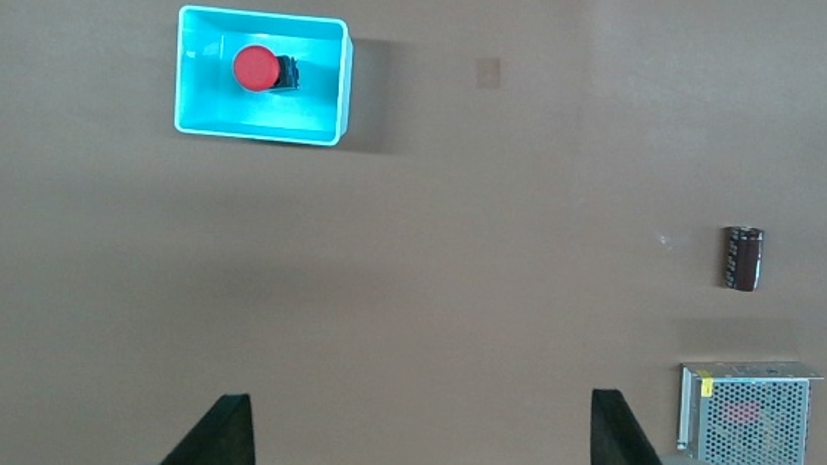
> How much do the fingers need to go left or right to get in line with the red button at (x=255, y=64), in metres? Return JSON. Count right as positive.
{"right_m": -0.164}
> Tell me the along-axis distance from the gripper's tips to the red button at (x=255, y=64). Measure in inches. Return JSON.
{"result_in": 13.0}
